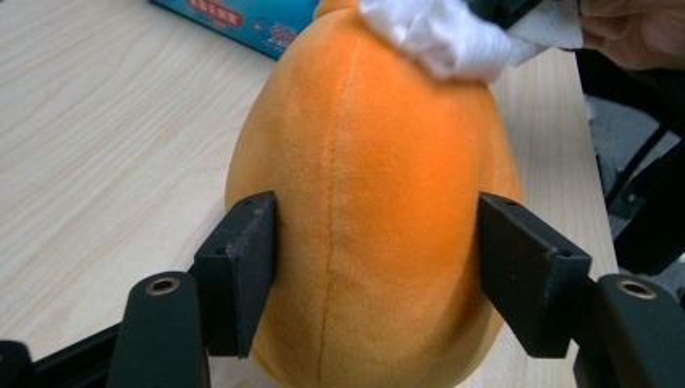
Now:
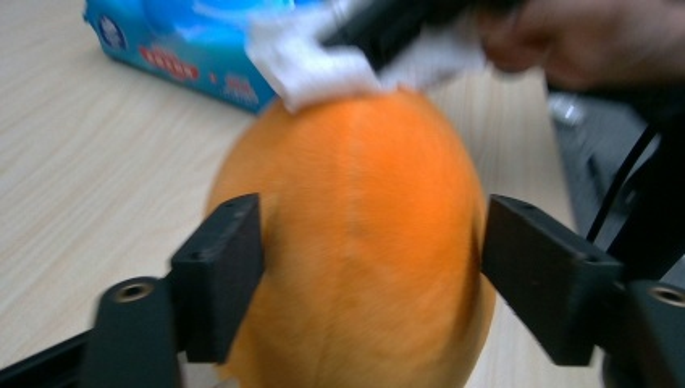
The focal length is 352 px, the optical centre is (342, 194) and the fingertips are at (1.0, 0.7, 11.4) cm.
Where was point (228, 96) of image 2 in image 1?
[269, 49]
